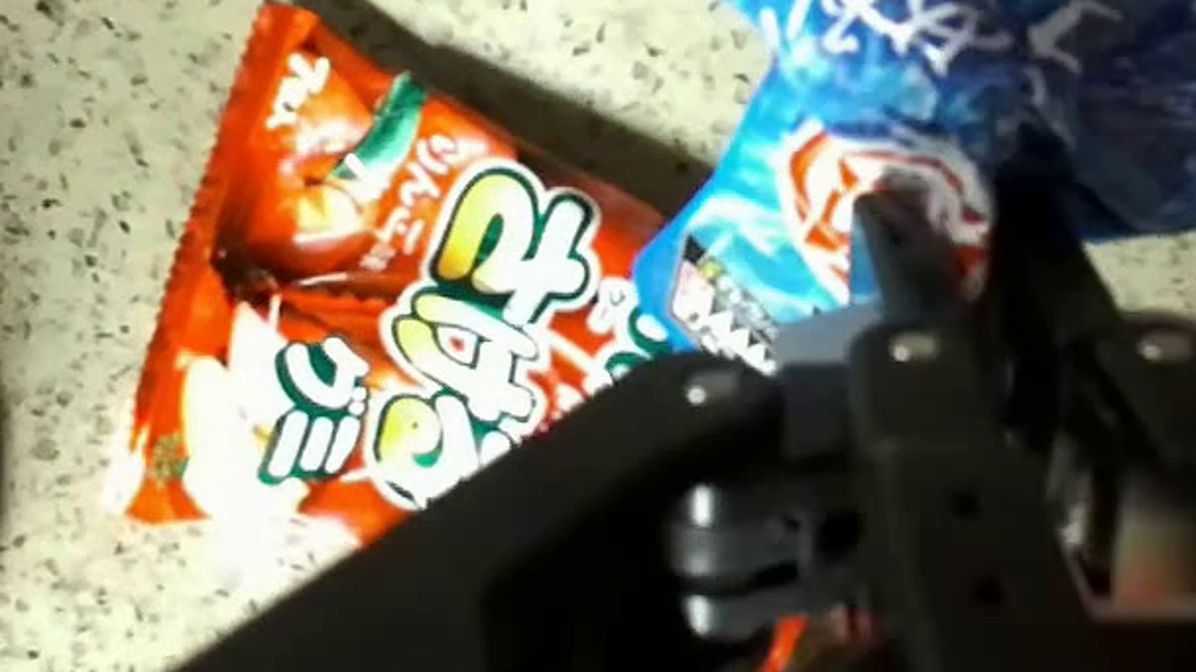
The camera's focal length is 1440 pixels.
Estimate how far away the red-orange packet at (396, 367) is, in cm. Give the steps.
True span: about 8.5 cm
Opposite edges: (342, 530), (480, 118)
Span in pixels = sqrt((480 - 342)^2 + (530 - 118)^2) = 434 px
Depth = focal length * true span / span in pixels = 1440 * 8.5 / 434 = 28.2 cm
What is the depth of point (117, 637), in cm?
31.0
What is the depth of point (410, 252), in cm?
26.3
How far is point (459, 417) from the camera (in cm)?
26.8
